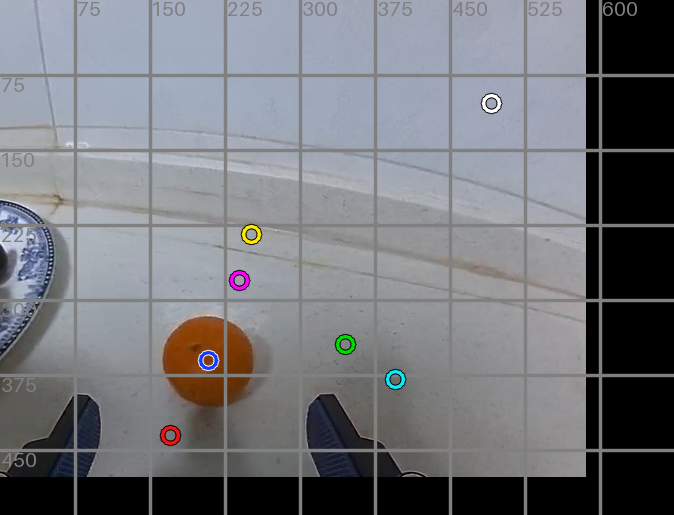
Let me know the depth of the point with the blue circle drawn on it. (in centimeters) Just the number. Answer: 16.5
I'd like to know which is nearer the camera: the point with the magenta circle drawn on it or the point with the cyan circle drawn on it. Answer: point with the cyan circle drawn on it
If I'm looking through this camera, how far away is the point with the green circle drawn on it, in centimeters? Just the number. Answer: 22.3
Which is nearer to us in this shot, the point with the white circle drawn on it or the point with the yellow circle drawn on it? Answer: point with the white circle drawn on it
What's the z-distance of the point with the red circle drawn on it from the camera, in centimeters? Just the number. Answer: 16.3
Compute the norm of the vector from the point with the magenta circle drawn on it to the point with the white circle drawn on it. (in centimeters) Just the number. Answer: 20.4
